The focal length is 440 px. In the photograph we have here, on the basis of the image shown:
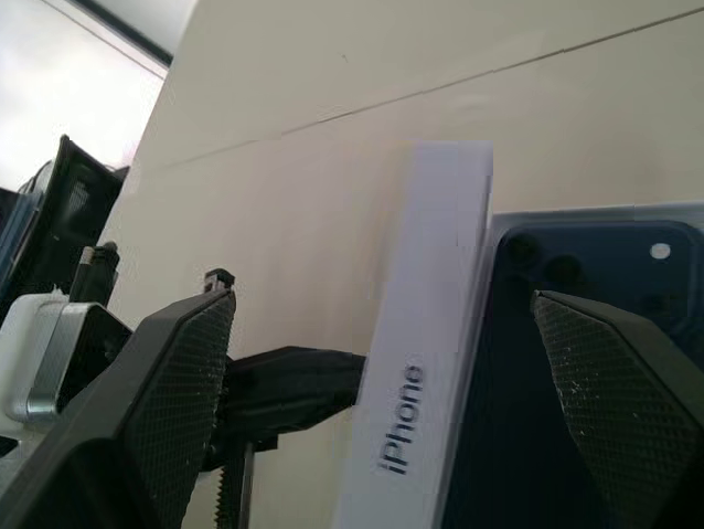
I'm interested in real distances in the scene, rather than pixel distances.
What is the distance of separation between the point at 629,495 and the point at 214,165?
450 millimetres

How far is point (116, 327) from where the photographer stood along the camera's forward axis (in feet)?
0.50

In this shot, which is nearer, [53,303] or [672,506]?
[672,506]

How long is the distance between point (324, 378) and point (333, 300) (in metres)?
0.12

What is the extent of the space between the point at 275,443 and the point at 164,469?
128 millimetres

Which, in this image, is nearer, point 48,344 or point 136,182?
point 48,344

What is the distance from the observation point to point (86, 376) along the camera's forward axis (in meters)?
0.14

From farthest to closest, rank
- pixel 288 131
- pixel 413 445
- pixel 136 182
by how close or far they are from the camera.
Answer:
1. pixel 136 182
2. pixel 288 131
3. pixel 413 445

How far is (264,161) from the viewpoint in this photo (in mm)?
389

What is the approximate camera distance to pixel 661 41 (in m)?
0.20

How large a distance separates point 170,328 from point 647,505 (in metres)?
0.08

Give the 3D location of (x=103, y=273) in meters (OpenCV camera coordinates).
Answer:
(-0.098, 0.003, 0.169)

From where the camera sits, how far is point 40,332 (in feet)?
0.44

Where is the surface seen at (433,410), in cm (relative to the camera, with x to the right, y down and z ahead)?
(2.1, 3.7, 11.2)

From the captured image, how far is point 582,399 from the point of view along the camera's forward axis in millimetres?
84

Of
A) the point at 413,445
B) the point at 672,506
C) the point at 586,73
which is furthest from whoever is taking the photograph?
the point at 586,73

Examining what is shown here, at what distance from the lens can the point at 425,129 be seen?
0.27 metres

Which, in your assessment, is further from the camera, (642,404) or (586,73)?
(586,73)

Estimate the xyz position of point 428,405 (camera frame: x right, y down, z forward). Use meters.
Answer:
(0.020, 0.036, 0.113)

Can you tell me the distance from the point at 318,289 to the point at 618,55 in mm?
204

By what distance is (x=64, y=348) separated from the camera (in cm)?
13.1

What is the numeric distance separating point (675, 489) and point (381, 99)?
291 millimetres

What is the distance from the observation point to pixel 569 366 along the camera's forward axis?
8.9cm
